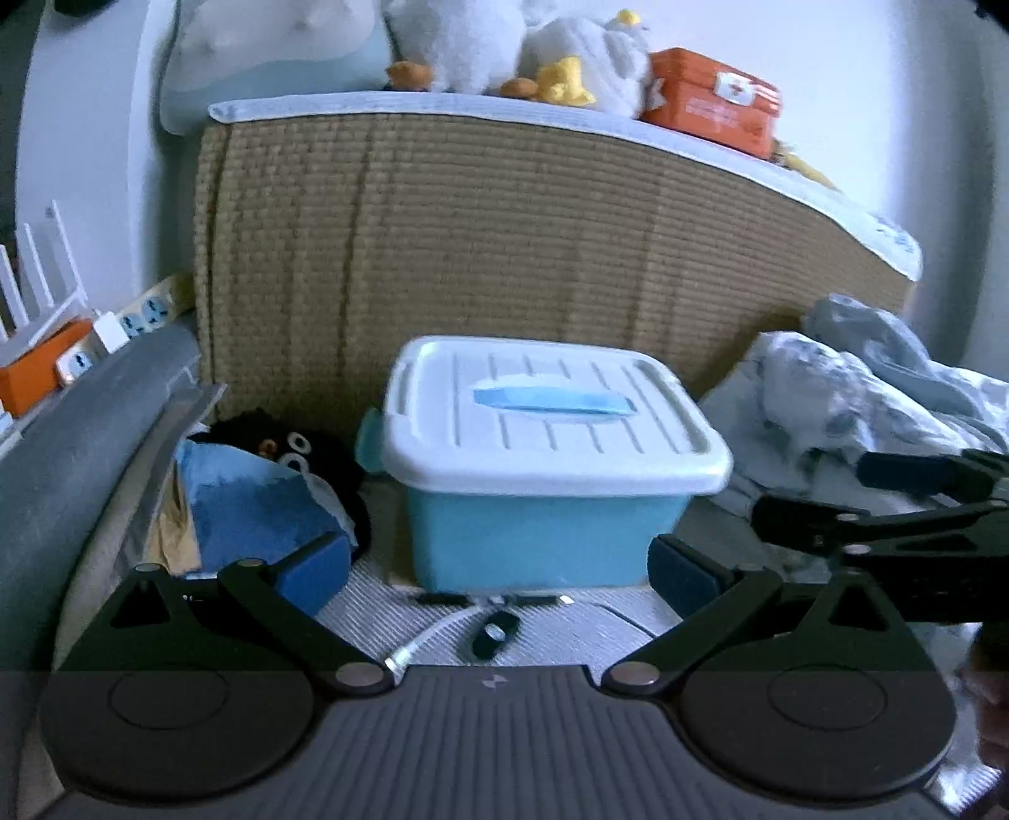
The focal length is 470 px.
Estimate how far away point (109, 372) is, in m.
0.330
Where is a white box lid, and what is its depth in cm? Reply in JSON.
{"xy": [481, 417], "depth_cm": 34.0}
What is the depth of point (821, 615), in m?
0.065
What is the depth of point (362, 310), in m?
0.491
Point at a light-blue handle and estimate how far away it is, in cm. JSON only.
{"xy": [534, 400], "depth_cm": 36.9}
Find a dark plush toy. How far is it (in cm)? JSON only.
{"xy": [309, 451], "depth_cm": 46.1}
